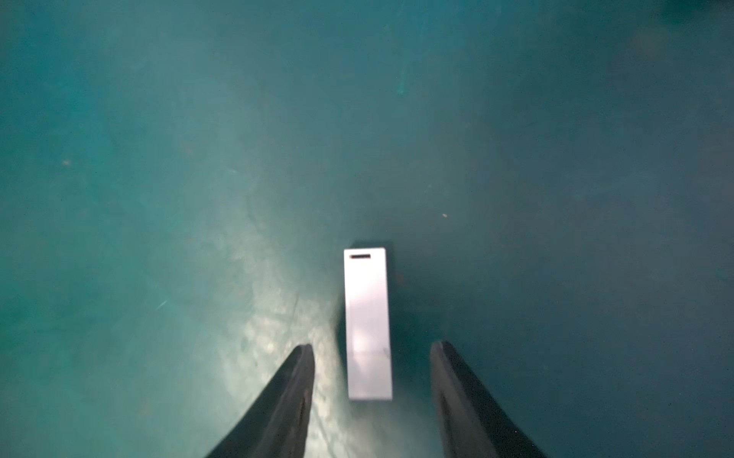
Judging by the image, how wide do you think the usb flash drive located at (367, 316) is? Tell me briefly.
Just about 1.8 cm.
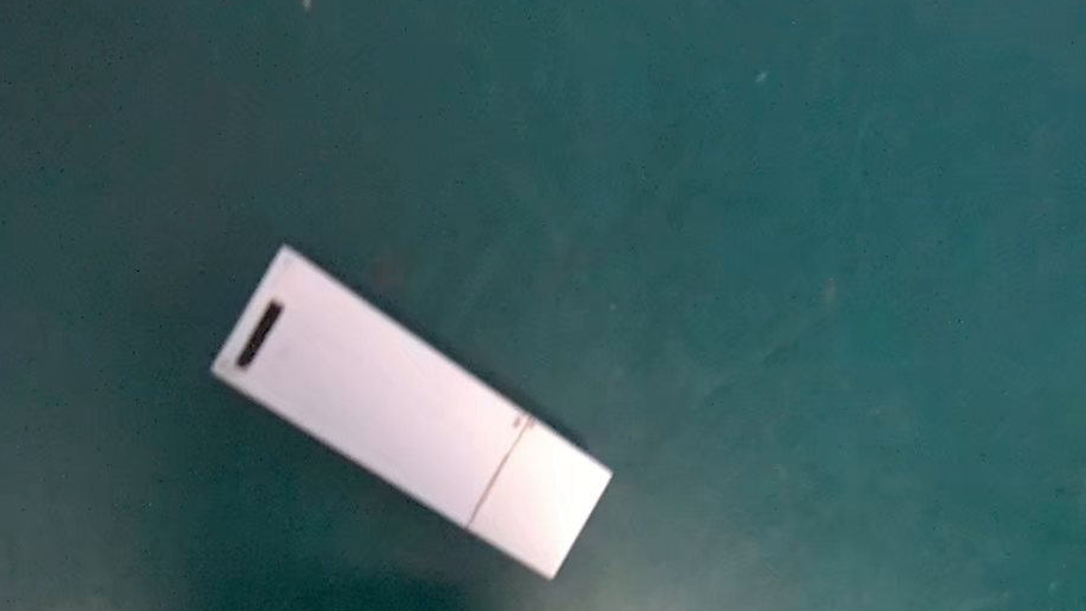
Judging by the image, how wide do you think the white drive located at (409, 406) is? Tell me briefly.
Just about 1.8 cm.
